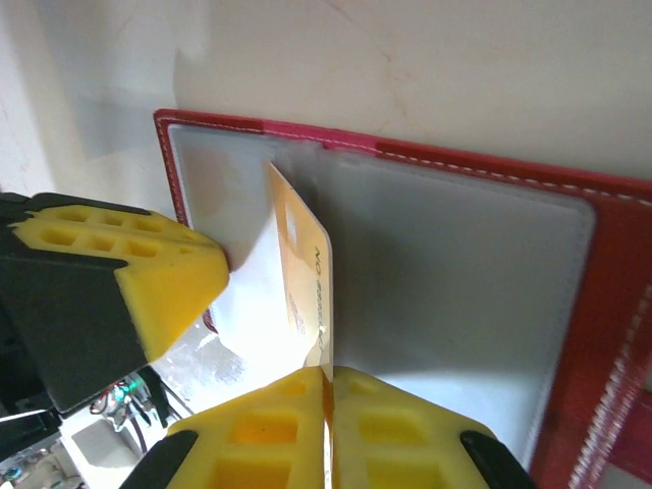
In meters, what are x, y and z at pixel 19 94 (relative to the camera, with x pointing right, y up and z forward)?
(-0.222, 0.110, 0.290)

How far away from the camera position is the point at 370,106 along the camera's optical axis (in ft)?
0.300

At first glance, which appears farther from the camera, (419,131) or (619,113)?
(419,131)

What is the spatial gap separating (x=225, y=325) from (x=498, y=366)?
0.390 ft

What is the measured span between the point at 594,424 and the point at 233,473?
7.2cm

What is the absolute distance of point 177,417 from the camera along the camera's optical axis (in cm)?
35.0

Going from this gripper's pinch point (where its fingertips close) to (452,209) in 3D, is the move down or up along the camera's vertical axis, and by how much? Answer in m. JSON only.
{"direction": "up", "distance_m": 0.041}

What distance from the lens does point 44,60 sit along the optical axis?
227 millimetres

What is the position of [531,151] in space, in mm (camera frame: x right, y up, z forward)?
(38, 17, 72)

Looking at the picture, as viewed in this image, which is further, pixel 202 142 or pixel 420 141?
pixel 202 142

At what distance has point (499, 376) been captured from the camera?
0.302 feet

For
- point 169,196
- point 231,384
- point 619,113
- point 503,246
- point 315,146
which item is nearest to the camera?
point 619,113

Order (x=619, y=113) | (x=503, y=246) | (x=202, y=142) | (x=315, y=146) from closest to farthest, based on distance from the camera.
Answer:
(x=619, y=113) → (x=503, y=246) → (x=315, y=146) → (x=202, y=142)

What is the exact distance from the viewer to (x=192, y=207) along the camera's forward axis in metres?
0.154

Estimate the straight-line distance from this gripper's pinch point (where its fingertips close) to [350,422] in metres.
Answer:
0.028

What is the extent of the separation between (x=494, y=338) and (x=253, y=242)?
7.9cm

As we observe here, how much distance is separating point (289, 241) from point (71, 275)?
0.062 m

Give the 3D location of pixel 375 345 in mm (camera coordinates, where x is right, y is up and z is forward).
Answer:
(15, -30, 117)

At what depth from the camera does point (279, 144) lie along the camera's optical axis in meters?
0.113

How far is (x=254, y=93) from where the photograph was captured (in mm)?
116

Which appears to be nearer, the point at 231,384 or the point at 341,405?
the point at 341,405

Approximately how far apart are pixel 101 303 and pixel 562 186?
0.394 feet

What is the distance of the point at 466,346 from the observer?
3.77 inches

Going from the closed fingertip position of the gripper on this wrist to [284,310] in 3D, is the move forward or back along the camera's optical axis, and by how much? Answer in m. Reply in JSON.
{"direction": "forward", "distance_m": 0.042}

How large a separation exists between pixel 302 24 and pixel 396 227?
0.054 meters

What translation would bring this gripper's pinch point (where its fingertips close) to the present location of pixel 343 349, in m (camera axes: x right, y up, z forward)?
(0.005, 0.000, 0.035)

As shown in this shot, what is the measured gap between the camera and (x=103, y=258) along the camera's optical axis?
0.387ft
